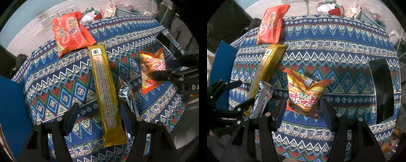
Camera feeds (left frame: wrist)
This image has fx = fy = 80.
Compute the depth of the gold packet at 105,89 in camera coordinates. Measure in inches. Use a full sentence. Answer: The depth of the gold packet at 105,89 is 4.9 in.
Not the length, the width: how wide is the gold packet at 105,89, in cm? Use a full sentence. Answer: For the gold packet at 105,89, the width is 3.3 cm.
